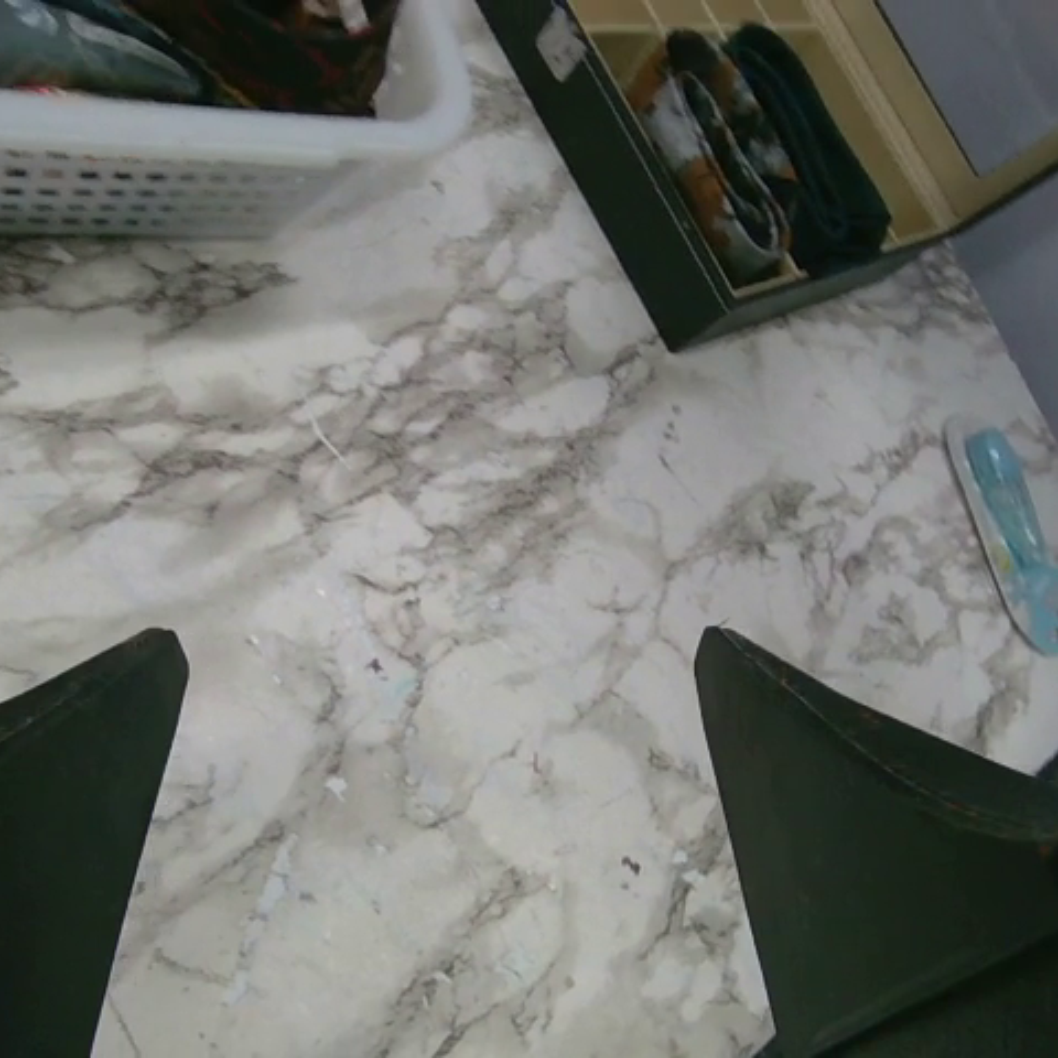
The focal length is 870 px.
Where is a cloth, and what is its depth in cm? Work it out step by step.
Location: (704, 120)
Edges: (663, 45), (782, 259)
Size in pixels = √((782 − 663)² + (259 − 45)²) = 245 px
Physical size ≈ 12.2 cm
Depth = focal length × physical size / size in pixels = 870 × 12.2 / 245 = 43.3 cm
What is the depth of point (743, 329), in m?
0.510
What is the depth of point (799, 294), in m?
0.490
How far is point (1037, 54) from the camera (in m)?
0.611
